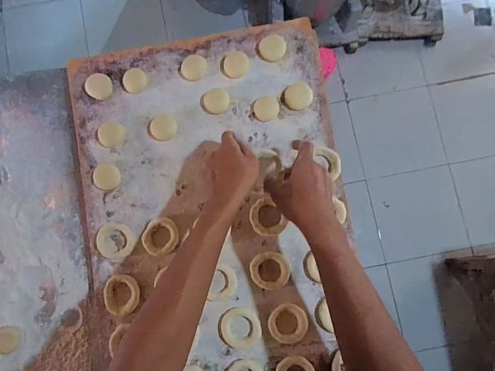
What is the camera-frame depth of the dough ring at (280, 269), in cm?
47.2
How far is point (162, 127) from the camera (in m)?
0.502
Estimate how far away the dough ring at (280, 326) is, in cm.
46.3
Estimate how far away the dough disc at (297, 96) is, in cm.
50.0
